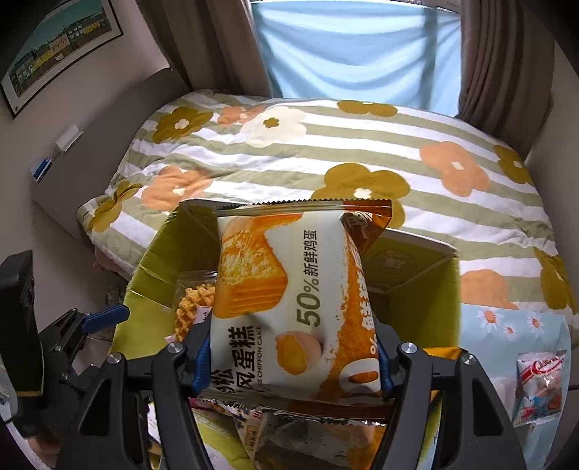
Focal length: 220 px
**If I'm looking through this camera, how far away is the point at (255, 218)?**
~103 mm

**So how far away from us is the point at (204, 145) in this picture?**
~805 mm

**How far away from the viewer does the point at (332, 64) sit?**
~900 mm

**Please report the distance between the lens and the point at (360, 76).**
~909 mm

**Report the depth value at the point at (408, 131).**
~684 mm

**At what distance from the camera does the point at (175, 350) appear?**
~73 mm

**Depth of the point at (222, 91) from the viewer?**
~1050 mm

